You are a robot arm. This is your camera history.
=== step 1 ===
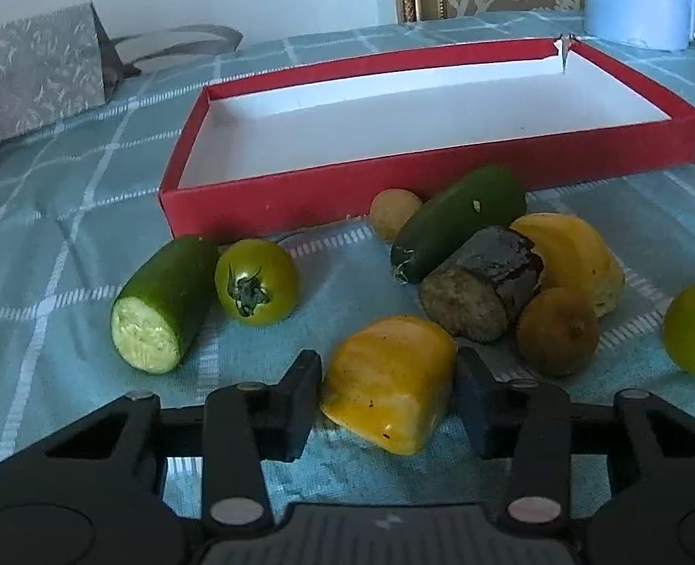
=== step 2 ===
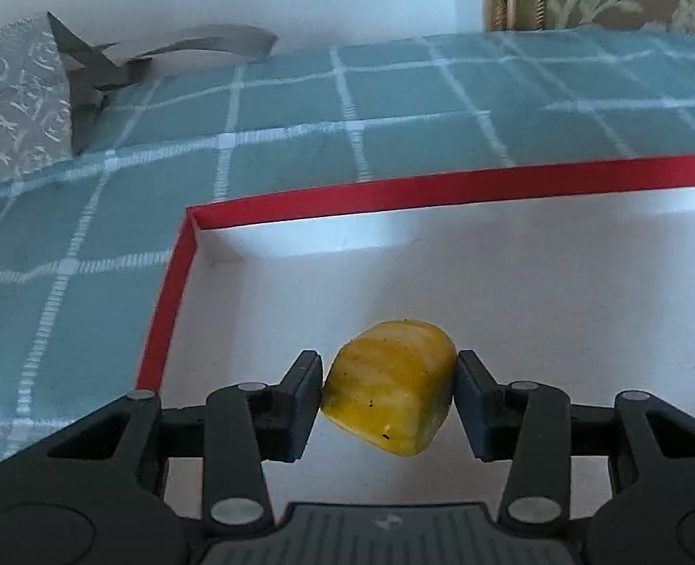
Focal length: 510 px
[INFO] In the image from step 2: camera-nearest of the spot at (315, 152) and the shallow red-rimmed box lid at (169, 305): the shallow red-rimmed box lid at (169, 305)
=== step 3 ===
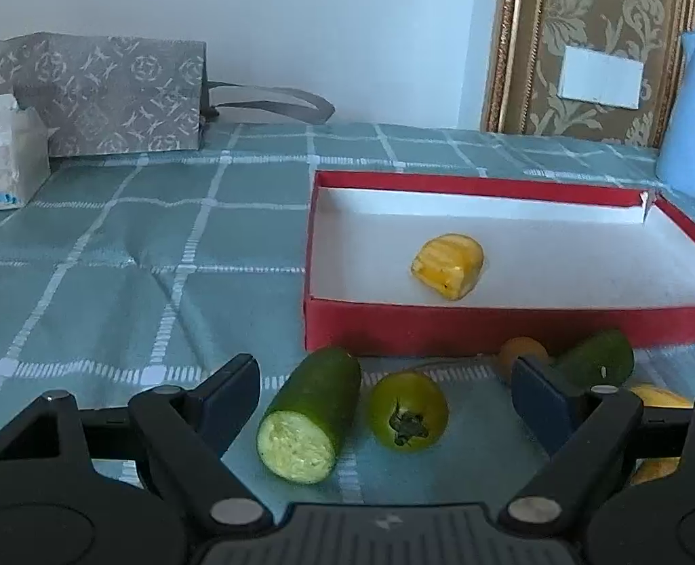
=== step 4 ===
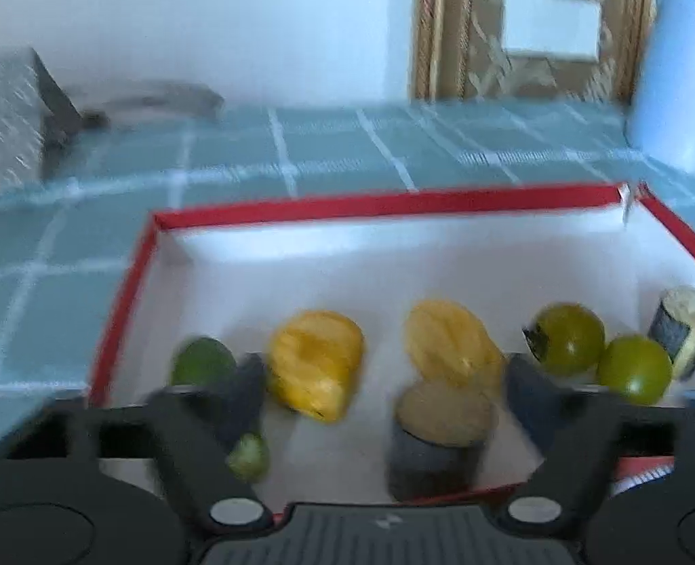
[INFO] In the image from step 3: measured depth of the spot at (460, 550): 5.5 cm
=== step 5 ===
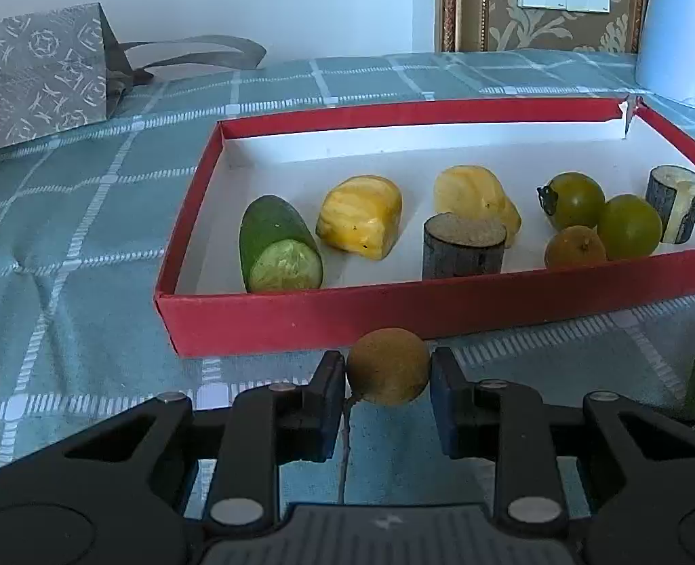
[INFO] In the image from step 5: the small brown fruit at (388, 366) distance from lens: 14.6 cm
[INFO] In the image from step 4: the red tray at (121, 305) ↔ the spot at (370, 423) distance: 12.3 cm
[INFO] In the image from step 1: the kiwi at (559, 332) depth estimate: 15.5 cm
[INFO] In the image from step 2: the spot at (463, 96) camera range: 36.9 cm
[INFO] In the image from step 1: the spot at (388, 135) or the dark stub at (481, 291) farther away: the spot at (388, 135)
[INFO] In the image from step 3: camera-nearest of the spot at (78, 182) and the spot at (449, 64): the spot at (78, 182)
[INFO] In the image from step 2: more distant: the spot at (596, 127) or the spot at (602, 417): the spot at (596, 127)
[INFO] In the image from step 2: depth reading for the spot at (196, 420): 9.7 cm
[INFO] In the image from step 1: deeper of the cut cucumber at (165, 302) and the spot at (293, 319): the spot at (293, 319)
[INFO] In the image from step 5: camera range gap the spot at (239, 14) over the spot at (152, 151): 29.2 cm
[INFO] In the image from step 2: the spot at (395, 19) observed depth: 60.4 cm
